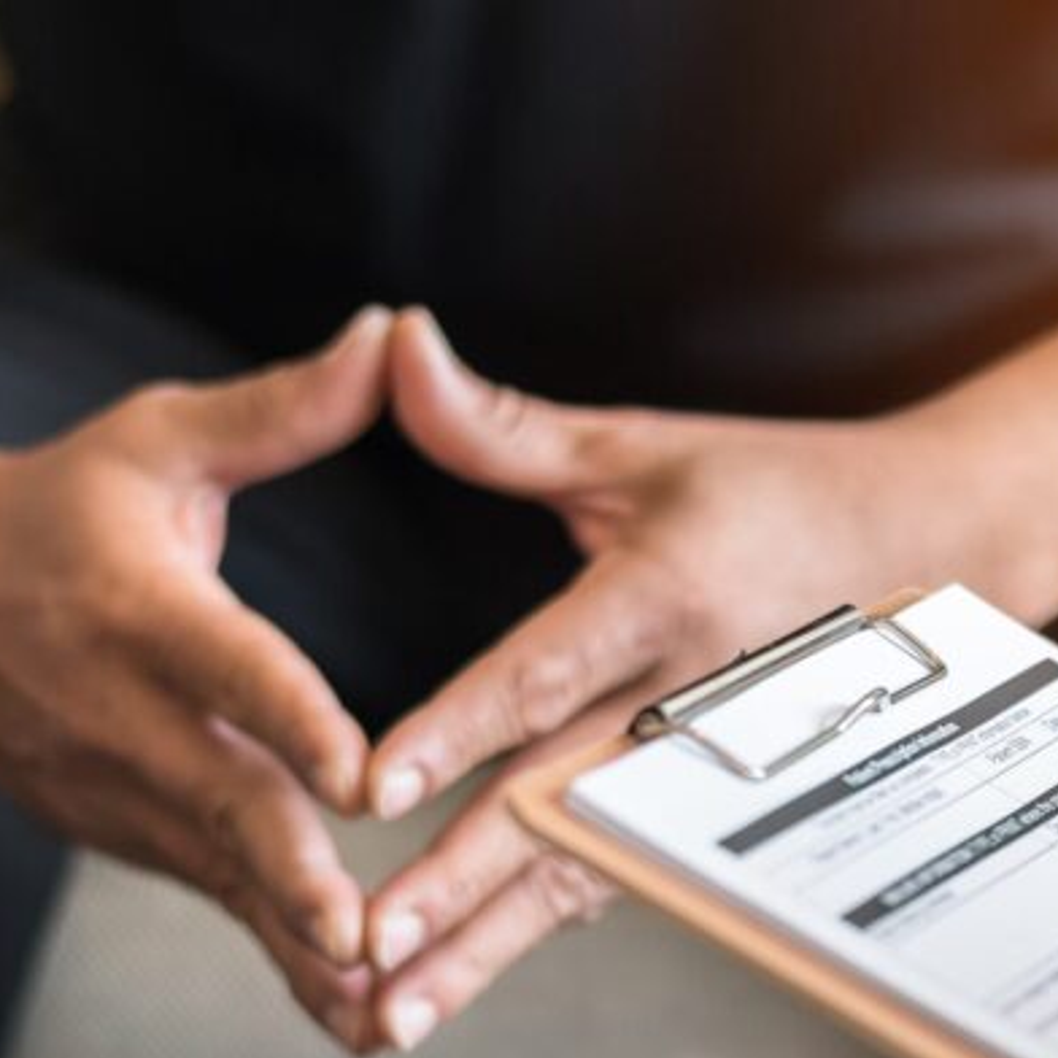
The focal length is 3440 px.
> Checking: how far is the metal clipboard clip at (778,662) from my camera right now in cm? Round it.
72
